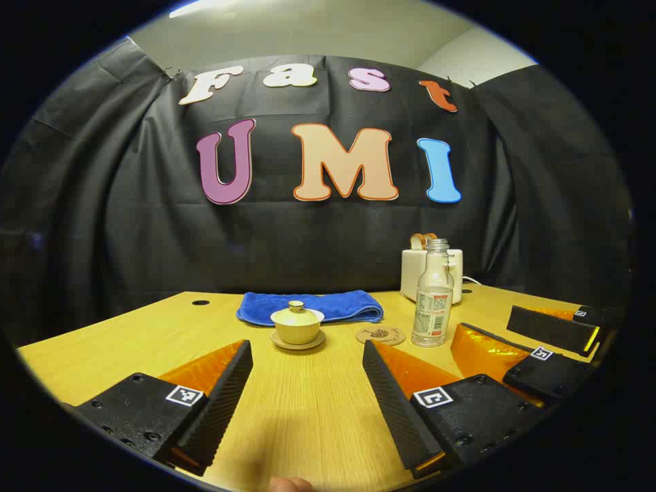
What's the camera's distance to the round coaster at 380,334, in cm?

34.3 centimetres.

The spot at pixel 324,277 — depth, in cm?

68.8 centimetres.

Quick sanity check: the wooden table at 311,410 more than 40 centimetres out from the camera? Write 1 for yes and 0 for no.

0

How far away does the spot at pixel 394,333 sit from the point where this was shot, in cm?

34.3 centimetres.

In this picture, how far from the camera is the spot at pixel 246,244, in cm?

65.6 centimetres.

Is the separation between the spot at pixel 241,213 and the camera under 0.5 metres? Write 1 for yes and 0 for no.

0

